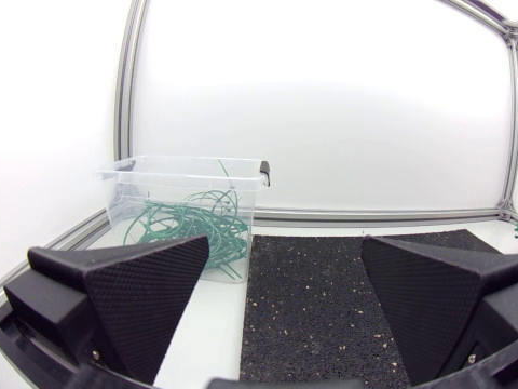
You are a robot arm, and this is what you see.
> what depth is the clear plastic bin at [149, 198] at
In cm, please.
roughly 30.9 cm
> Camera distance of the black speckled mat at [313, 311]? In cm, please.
roughly 29.0 cm
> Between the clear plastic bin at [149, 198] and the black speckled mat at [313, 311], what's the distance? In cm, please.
roughly 27.5 cm
